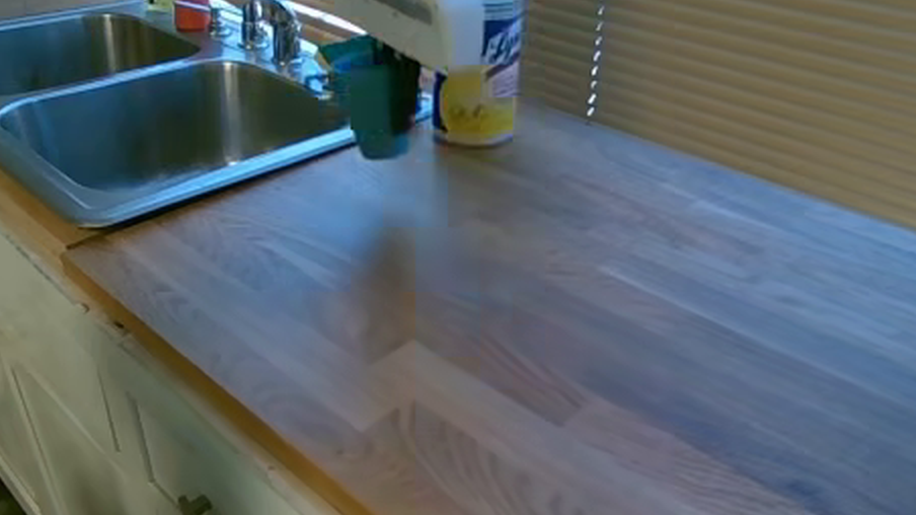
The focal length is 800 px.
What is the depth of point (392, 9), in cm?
71.9
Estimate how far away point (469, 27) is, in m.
0.664
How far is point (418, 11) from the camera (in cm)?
69.3
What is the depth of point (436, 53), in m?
0.690
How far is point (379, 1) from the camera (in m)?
0.730
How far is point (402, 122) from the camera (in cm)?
79.3
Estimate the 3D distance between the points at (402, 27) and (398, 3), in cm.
2.1
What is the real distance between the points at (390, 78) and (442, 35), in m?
0.115
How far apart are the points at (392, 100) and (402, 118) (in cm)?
2.1
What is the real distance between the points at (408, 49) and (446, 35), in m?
0.069
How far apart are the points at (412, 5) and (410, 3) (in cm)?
0.3
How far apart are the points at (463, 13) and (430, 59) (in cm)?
5.8
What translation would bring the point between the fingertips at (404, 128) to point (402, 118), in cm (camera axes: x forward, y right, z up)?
-2.3, -0.2, 0.6
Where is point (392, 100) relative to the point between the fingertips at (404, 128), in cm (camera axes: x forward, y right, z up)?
-2.3, -1.2, 2.4
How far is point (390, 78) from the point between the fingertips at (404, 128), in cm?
5.8
